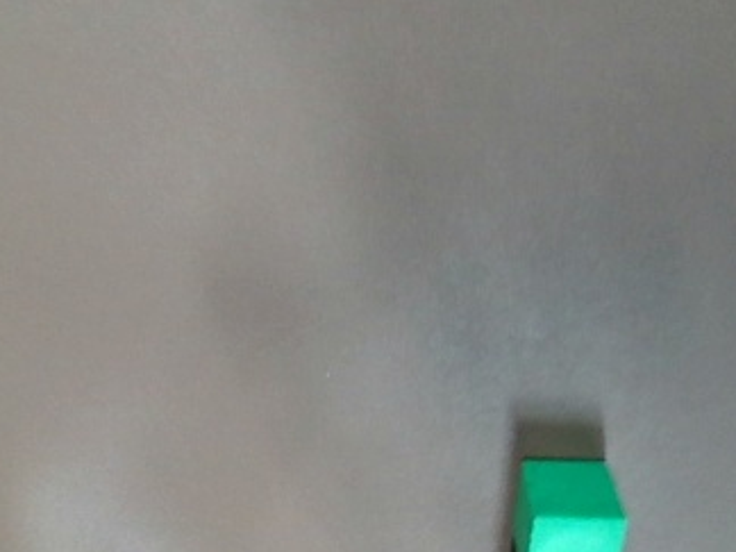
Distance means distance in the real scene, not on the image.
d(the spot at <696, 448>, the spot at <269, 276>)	183 millimetres.
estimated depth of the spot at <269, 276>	322 millimetres.
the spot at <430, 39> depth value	286 millimetres.
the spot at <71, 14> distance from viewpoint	286 millimetres.
